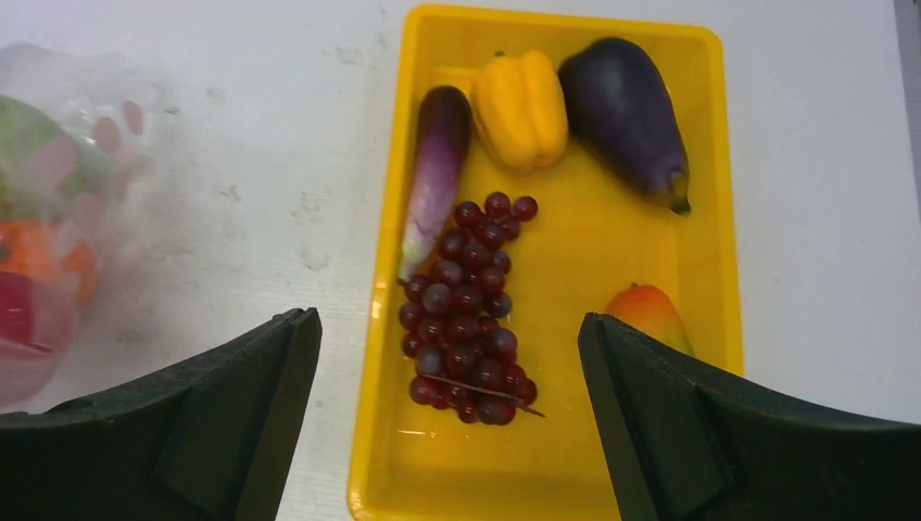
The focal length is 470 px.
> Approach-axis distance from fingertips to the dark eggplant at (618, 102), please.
22.7 cm or so.
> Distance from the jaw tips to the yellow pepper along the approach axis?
That'd be 22.9 cm.
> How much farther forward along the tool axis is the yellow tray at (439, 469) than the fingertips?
About 2.1 cm, forward only.
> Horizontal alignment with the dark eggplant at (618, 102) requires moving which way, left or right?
Right!
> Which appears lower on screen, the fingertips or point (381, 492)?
In the image, point (381, 492) appears lower than the fingertips.
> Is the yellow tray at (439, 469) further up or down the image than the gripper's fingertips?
The yellow tray at (439, 469) is further down in the image.
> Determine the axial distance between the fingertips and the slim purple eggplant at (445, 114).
Roughly 23.3 cm ahead of the tips.
